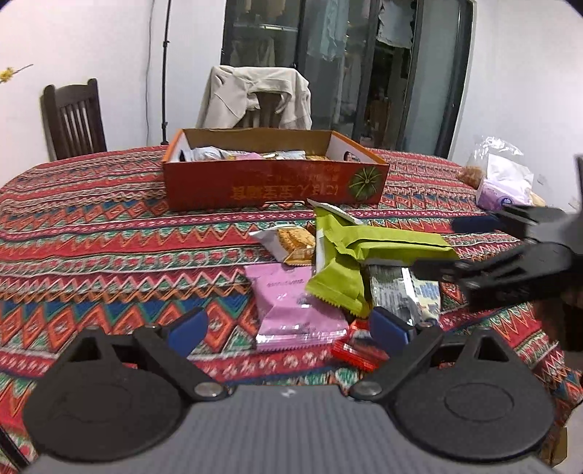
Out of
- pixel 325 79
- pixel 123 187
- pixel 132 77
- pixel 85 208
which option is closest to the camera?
pixel 85 208

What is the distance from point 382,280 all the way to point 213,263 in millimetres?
160

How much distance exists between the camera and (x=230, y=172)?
327 millimetres

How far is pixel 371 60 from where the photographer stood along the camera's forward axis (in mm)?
1755

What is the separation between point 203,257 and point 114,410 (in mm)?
232

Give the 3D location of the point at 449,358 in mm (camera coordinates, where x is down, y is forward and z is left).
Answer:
(43, 83, -60)

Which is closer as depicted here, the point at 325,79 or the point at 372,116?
the point at 325,79

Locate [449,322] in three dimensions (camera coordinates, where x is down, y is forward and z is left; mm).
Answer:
(76, 221, -154)

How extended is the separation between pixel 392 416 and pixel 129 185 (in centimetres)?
47.6

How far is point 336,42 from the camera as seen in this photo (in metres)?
1.987

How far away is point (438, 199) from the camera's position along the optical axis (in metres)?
0.482

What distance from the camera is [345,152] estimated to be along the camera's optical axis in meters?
0.509

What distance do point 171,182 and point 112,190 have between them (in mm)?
162

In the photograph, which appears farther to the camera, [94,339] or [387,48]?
[387,48]

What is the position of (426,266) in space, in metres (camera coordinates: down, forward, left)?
(0.018, 0.195, -0.108)

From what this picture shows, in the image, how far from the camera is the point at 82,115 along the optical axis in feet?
2.345

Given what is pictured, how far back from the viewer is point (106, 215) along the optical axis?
31.6cm

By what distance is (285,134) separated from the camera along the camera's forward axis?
1.752ft

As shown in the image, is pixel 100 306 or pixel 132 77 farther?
pixel 132 77

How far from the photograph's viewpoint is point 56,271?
21.3 centimetres

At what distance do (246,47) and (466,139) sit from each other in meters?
2.273

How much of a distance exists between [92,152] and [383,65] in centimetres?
348.4

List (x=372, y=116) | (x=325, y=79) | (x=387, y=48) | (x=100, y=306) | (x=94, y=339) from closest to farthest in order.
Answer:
(x=94, y=339), (x=100, y=306), (x=325, y=79), (x=387, y=48), (x=372, y=116)
